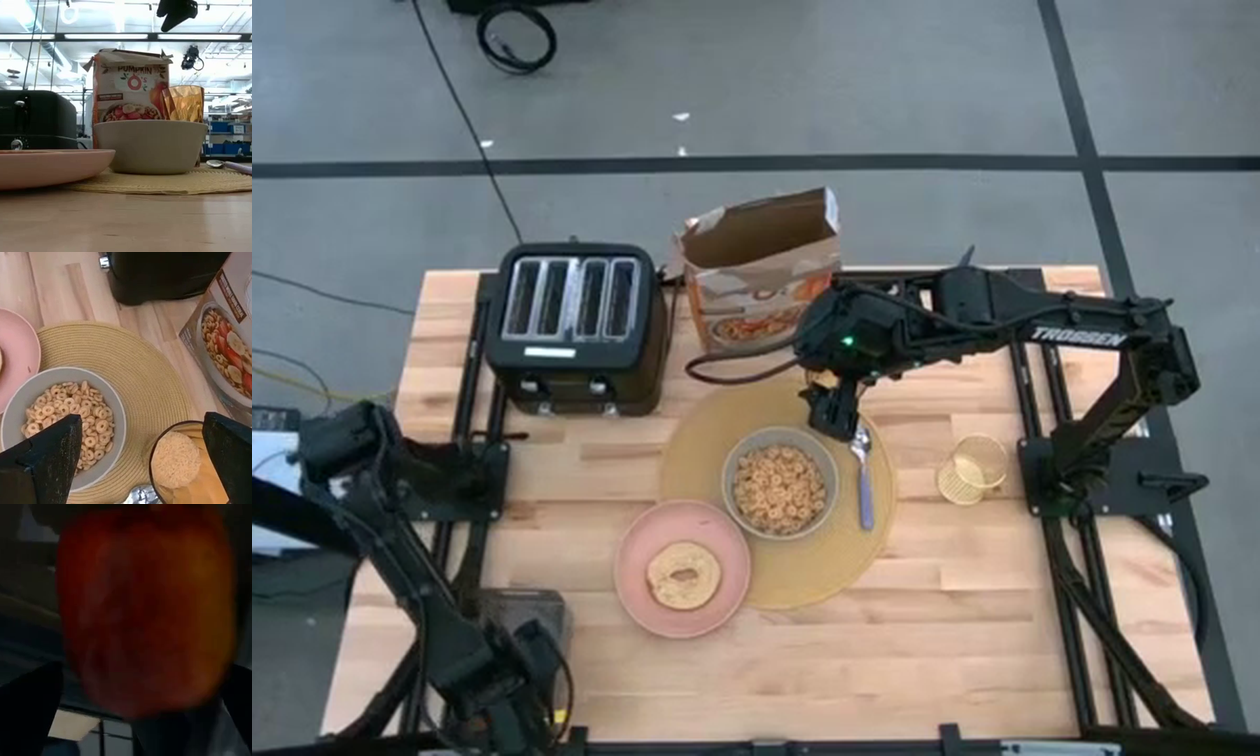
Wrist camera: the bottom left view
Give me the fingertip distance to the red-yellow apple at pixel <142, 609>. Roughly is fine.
0.05 metres.
